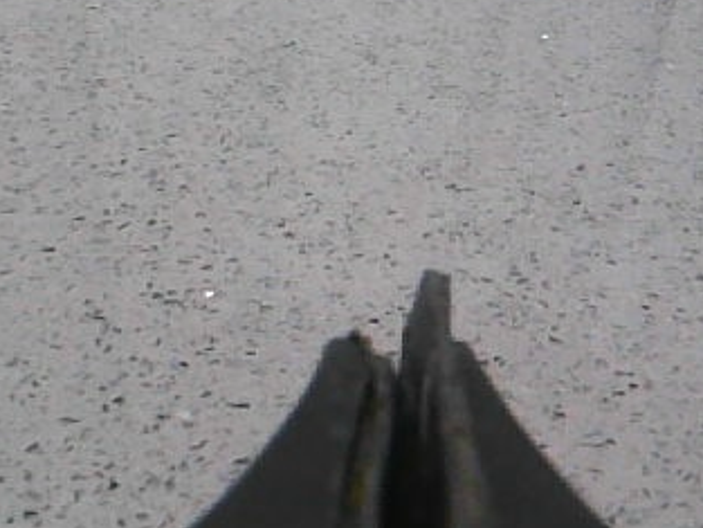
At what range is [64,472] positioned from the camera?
19.7 cm

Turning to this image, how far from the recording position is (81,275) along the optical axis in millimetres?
245

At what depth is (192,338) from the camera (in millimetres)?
230

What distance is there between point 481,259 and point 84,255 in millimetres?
91

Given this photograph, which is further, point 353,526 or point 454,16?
point 454,16

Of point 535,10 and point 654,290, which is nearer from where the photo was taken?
point 654,290

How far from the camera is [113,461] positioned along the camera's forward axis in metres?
0.200

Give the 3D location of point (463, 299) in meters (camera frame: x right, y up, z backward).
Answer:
(0.025, -0.008, -0.248)

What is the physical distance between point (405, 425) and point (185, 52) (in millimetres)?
250

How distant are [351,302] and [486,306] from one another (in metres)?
0.030

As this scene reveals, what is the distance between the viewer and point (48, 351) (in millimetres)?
223

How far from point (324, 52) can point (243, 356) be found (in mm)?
157

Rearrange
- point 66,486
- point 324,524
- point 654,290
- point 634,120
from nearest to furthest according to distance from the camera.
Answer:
point 324,524, point 66,486, point 654,290, point 634,120

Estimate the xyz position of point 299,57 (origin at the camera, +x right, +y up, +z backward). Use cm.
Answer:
(-1.7, 6.6, -35.1)

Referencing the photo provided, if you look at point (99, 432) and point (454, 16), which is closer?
point (99, 432)

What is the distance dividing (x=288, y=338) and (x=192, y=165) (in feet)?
0.248

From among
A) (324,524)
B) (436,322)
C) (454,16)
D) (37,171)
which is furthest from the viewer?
(454,16)

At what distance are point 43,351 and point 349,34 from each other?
0.606 feet

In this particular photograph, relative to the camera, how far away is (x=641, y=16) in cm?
40.9

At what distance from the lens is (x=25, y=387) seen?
0.214 metres

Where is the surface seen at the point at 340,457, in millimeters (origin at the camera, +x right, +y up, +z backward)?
(-1, -16, -93)

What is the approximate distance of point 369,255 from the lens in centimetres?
25.9

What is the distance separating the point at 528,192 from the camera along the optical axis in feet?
0.952
